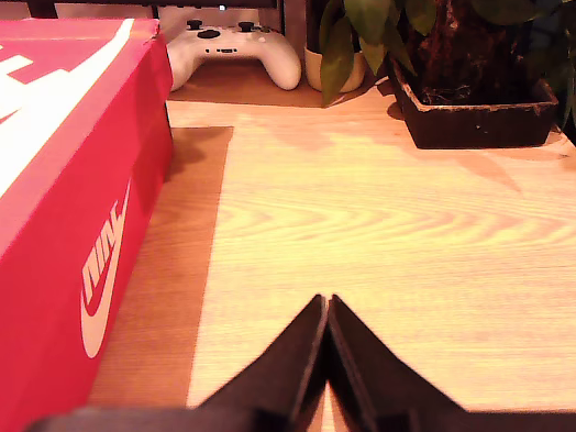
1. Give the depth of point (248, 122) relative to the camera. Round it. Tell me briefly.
Approximately 49 centimetres.
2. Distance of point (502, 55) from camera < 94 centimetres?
Yes.
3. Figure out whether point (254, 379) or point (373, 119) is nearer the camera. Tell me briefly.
Point (254, 379), I think.
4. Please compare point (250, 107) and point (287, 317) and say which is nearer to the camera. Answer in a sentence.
The closer one is point (287, 317).
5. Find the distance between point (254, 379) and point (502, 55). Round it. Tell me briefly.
Close to 46 centimetres.
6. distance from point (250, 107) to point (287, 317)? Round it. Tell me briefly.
About 29 centimetres apart.
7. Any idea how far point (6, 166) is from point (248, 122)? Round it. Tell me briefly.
Estimated: 29 centimetres.
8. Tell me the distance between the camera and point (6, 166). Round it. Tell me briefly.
22 centimetres from the camera.
